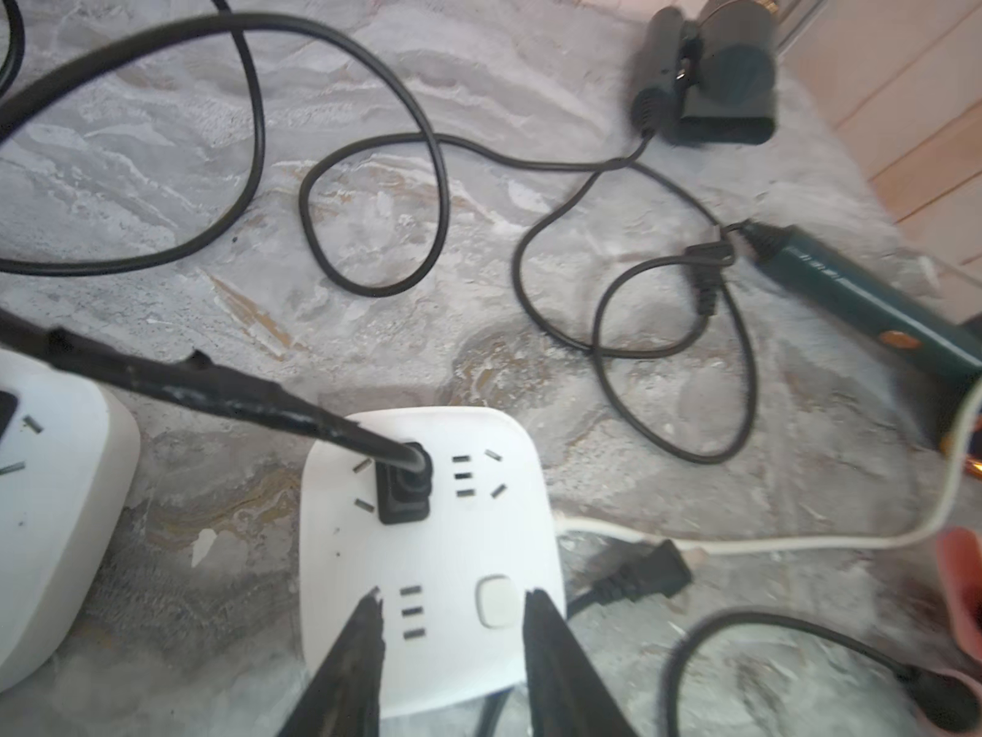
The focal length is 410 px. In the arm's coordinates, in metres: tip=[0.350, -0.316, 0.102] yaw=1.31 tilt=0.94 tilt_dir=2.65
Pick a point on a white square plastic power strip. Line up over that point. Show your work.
White square plastic power strip: pixel (454, 566)
Where the gripper would land: (408, 601)
Offset right in the image ≈ 0.016 m
Offset up in the image ≈ 0.010 m
Image right, in the arm's axes = (cos(yaw), sin(yaw)) = (cos(1.31), sin(1.31)) = (0.258, 0.966)
Image up, in the arm's axes = (-sin(yaw), cos(yaw)) = (-0.966, 0.258)
Move = offset right × image right + offset up × image up = 0.016 × (0.258, 0.966) + 0.010 × (-0.966, 0.258) = (-0.006, 0.018) m
Goal = tip + move = (0.350, -0.316) + (-0.006, 0.018) = (0.344, -0.298) m
Distance to move = √((-0.006)² + 0.018²) = 0.019 m
Lined up already (within 0.02 m)? 0.019 < 0.02, so yes
